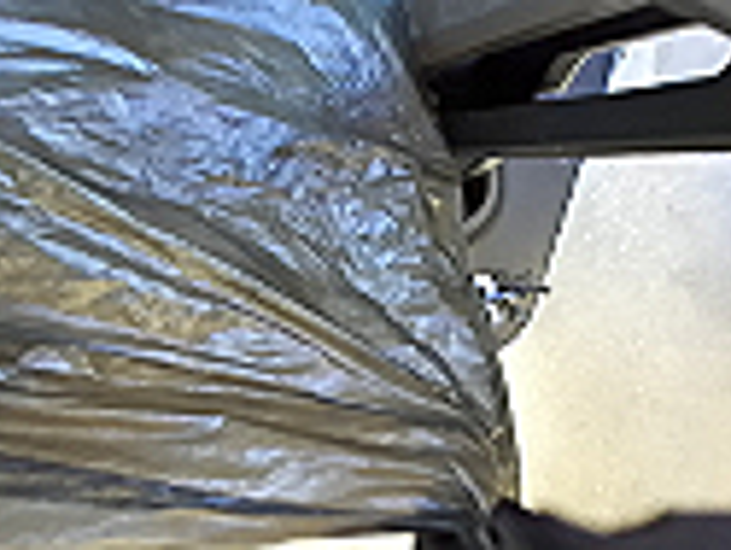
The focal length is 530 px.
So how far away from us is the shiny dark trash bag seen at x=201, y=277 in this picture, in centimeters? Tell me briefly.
Close to 12.6 centimetres.
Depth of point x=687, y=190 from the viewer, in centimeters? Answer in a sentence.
I'd say 112.6 centimetres.
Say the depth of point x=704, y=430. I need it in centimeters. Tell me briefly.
Roughly 135.2 centimetres from the viewpoint.
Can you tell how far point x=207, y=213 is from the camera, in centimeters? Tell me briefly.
Roughly 13.1 centimetres.
